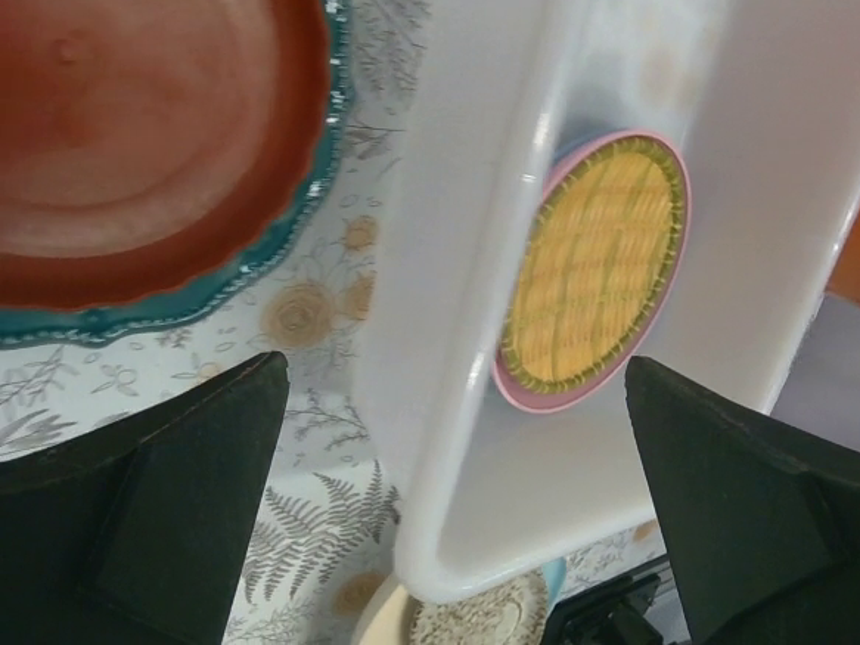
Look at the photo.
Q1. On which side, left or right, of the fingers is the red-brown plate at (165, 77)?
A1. left

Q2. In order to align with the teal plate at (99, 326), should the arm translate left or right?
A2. left

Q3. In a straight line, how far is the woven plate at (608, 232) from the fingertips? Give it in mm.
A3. 268 millimeters

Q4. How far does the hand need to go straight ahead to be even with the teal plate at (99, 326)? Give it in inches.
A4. 2.0 inches

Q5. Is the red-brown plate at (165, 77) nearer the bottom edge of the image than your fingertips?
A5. no

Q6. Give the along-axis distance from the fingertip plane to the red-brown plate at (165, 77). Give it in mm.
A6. 117 millimeters

